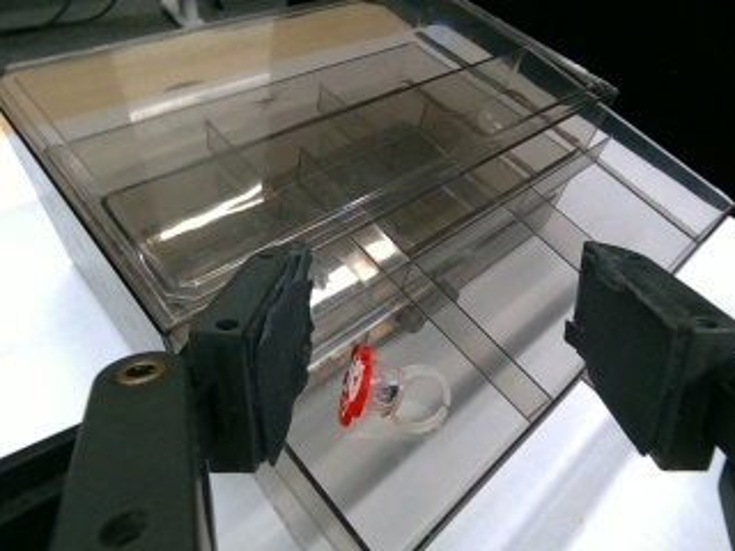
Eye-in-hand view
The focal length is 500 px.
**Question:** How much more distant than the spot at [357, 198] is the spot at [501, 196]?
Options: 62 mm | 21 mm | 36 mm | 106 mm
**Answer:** 36 mm

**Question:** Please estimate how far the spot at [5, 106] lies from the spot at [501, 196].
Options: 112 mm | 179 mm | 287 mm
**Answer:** 179 mm

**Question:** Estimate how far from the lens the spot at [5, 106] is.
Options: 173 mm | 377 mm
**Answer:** 173 mm

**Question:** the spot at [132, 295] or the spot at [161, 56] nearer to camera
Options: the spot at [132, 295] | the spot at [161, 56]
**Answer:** the spot at [132, 295]

